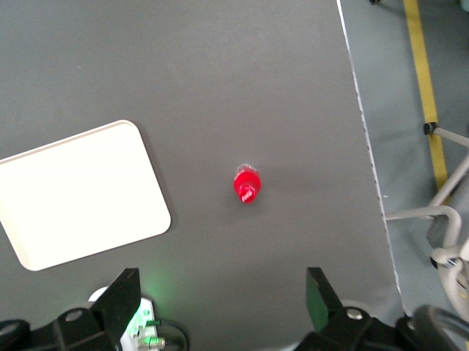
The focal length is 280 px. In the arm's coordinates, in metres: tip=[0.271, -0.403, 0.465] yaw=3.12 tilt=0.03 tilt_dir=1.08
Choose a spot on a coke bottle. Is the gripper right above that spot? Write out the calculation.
Coke bottle: pixel (246, 184)
Where the gripper would land: (237, 166)
Offset right in the picture ≈ 0.018 m
Offset up in the picture ≈ -0.012 m
Picture right, in the arm's axes = (cos(yaw), sin(yaw)) = (cos(3.12), sin(3.12)) = (-1.000, 0.022)
Picture up, in the arm's axes = (-sin(yaw), cos(yaw)) = (-0.022, -1.000)
Move = offset right × picture right + offset up × picture up = 0.018 × (-1.000, 0.022) + (-0.012) × (-0.022, -1.000) = (-0.018, 0.012) m
Target = tip + move = (0.271, -0.403) + (-0.018, 0.012) = (0.253, -0.391) m
Distance to move = √((-0.018)² + 0.012²) = 0.022 m
Lined up (within 0.02 m)? 0.022 ≥ 0.02, so no
